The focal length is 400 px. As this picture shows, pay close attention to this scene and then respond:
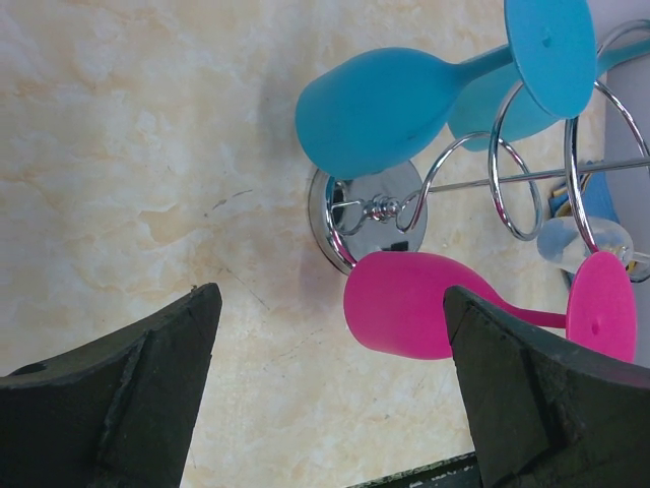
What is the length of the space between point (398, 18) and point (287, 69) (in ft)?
0.565

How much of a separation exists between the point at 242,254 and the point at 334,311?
11.2 centimetres

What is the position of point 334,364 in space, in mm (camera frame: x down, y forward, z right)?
(119, 393, 4)

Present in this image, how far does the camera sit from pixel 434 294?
0.255 m

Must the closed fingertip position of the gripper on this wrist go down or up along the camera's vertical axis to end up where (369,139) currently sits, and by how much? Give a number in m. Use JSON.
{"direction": "up", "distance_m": 0.085}

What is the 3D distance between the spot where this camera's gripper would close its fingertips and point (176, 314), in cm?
5.8

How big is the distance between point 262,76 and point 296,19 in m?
0.072

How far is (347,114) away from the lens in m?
0.248

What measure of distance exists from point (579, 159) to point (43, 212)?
78.5 centimetres

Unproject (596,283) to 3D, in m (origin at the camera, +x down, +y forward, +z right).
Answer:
(0.019, 0.191, 0.130)

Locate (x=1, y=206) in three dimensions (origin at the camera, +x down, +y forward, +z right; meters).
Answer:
(-0.024, 0.249, -0.209)

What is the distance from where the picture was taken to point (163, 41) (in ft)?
1.001

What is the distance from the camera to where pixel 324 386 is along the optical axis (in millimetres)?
386

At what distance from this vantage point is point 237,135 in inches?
13.35

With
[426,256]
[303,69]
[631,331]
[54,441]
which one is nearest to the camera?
[54,441]

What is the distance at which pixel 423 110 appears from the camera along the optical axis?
0.227 m

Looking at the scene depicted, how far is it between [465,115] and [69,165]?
30.5 centimetres

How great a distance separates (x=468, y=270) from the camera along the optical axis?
0.880ft

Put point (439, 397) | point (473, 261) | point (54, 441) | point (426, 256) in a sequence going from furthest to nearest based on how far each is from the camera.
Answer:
1. point (473, 261)
2. point (439, 397)
3. point (426, 256)
4. point (54, 441)

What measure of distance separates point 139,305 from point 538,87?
28.6 cm

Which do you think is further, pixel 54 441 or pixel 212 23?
pixel 212 23

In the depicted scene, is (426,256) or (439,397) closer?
(426,256)

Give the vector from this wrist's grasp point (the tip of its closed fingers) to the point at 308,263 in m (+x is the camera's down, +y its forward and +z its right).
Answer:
(-0.001, 0.228, -0.022)

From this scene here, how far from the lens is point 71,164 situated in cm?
27.1

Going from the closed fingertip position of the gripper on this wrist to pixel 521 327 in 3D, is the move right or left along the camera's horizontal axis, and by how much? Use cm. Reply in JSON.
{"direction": "right", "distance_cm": 4.7}

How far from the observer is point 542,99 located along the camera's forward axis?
166 millimetres

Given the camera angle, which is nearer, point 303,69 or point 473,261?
point 303,69
